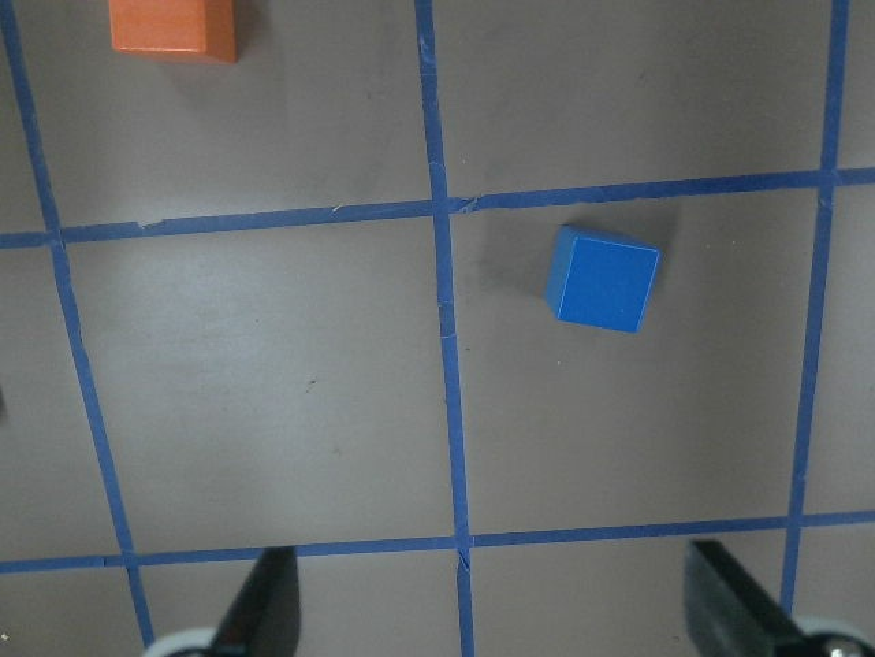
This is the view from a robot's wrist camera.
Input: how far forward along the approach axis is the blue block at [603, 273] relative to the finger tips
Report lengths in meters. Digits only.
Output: 0.202
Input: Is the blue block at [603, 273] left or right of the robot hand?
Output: right
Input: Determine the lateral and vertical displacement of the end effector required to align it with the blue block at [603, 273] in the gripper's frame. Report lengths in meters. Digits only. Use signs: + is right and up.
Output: (0.078, 0.067)
